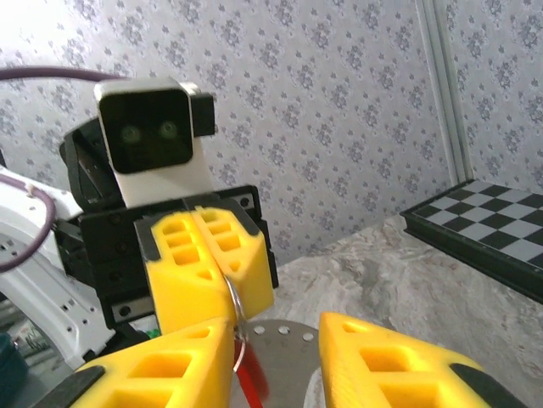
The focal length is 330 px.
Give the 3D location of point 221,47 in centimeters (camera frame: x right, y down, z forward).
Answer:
(-10.1, -31.4, 65.9)

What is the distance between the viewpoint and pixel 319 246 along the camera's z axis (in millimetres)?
816

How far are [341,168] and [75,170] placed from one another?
61.7 centimetres

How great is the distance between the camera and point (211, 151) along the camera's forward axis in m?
0.708

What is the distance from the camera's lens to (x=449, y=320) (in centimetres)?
44.8

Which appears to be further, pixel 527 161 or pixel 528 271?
pixel 527 161

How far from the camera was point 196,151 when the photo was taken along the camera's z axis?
0.606 ft

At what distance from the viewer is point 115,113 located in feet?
0.505

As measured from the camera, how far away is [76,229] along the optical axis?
295mm

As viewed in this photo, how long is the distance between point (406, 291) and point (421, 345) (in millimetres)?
503

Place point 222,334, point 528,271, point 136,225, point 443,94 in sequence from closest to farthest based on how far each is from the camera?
1. point 222,334
2. point 136,225
3. point 528,271
4. point 443,94

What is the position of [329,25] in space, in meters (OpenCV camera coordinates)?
(0.119, -0.373, 0.685)

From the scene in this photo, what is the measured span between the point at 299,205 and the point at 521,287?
17.52 inches

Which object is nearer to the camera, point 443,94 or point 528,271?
point 528,271

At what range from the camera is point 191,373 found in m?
0.062

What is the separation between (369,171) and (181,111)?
26.79 inches

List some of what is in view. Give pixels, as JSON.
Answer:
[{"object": "thin silver oval keyring", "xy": [237, 304]}]

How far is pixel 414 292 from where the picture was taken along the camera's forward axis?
1.703 feet
